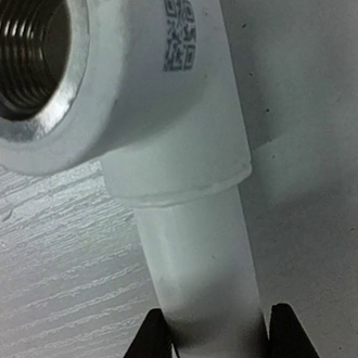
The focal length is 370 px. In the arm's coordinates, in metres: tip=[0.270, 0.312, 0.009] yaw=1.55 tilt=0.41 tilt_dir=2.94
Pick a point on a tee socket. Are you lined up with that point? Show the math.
Tee socket: at (24, 51)
Going straight down, the gripper lands at: (229, 320)
Gap right in the image ≈ -0.036 m
Gap up in the image ≈ 0.067 m
Image right, in the arm's axes = (cos(yaw), sin(yaw)) = (cos(1.55), sin(1.55)) = (0.021, 1.000)
Image up, in the arm's axes = (-sin(yaw), cos(yaw)) = (-1.000, 0.021)
Move = gap right · image right + gap up · image up = -0.036 · (0.021, 1.000) + 0.067 · (-1.000, 0.021) = (-0.068, -0.035) m
New position = tip + move = (0.270, 0.312) + (-0.068, -0.035) = (0.202, 0.277) m
Distance to move = √((-0.068)² + (-0.035)²) = 0.076 m
Lined up (within 0.02 m)? 0.076 ≥ 0.02, so no
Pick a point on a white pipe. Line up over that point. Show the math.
White pipe: at (202, 275)
Going straight down, the gripper lands at: (229, 320)
Gap right in the image ≈ -0.006 m
Gap up in the image ≈ 0.020 m
Image right, in the arm's axes = (cos(yaw), sin(yaw)) = (cos(1.55), sin(1.55)) = (0.021, 1.000)
Image up, in the arm's axes = (-sin(yaw), cos(yaw)) = (-1.000, 0.021)
Move = gap right · image right + gap up · image up = -0.006 · (0.021, 1.000) + 0.020 · (-1.000, 0.021) = (-0.020, -0.006) m
New position = tip + move = (0.270, 0.312) + (-0.020, -0.006) = (0.250, 0.306) m
Distance to move = √((-0.020)² + (-0.006)²) = 0.021 m
Already lined up (within 0.02 m)? 0.021 ≥ 0.02, so no
